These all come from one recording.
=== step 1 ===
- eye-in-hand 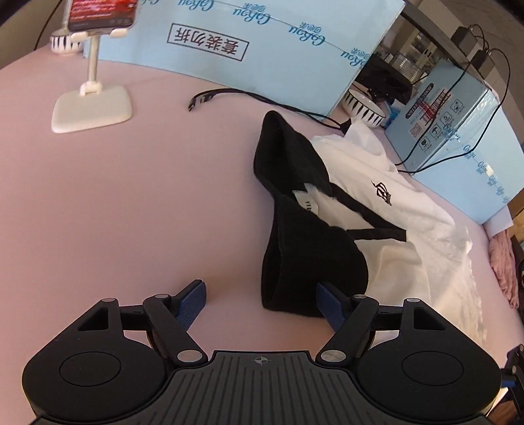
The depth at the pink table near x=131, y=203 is 17.3 centimeters.
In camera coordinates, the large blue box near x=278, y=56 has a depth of 30.4 centimeters.
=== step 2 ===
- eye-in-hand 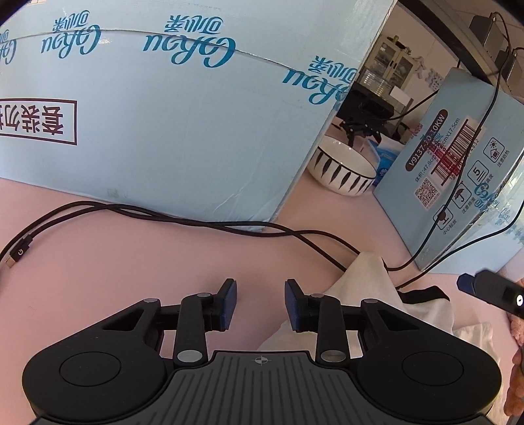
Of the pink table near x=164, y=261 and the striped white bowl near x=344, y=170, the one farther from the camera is the striped white bowl.
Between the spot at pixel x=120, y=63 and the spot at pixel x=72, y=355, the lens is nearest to the spot at pixel x=72, y=355.
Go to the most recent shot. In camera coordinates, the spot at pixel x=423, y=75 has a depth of 292.7 centimeters.
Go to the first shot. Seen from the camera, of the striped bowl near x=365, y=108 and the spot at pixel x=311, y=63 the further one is the striped bowl near x=365, y=108.
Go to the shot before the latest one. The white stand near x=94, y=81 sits 20.5 centimeters from the camera.
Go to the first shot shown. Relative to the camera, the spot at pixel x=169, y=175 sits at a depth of 20.3 centimeters.
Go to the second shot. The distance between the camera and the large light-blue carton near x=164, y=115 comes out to 13.3 centimeters.
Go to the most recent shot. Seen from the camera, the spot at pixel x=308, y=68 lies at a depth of 11.9 centimeters.
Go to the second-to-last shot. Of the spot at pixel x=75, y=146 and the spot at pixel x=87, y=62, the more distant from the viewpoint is the spot at pixel x=87, y=62.
